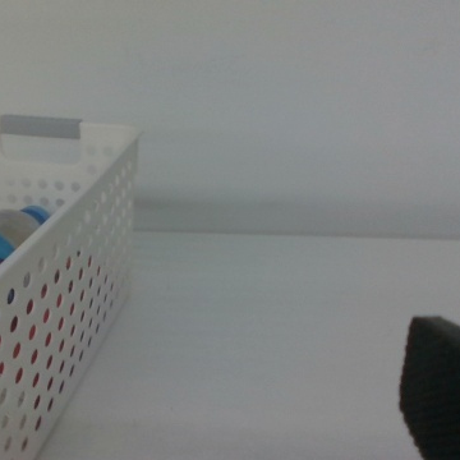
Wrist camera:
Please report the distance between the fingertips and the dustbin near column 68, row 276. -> The dustbin near column 68, row 276 lies roughly 8.3 inches from the fingertips.
